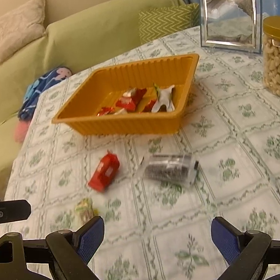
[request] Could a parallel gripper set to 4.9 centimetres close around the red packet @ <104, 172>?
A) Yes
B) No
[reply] A) Yes
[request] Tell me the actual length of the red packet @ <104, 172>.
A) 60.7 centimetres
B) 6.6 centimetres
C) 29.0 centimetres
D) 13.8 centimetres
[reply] B) 6.6 centimetres
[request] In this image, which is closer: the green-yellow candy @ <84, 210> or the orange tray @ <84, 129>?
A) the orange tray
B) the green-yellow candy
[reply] B) the green-yellow candy
